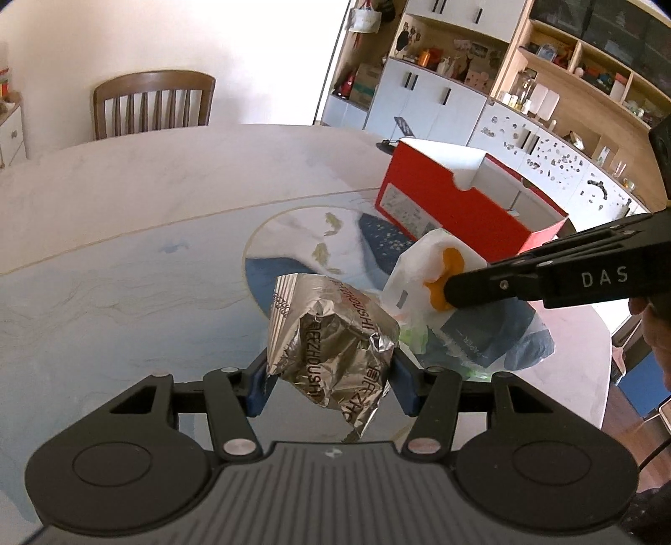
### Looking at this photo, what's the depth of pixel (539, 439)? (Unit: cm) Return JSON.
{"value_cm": 5.2}

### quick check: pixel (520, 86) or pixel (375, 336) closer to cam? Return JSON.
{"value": "pixel (375, 336)"}

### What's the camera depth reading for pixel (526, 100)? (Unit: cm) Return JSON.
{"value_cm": 166.4}

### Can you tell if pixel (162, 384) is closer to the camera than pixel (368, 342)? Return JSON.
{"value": true}

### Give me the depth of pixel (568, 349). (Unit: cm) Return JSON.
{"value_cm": 33.3}

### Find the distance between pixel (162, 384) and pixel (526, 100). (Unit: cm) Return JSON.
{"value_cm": 252.2}

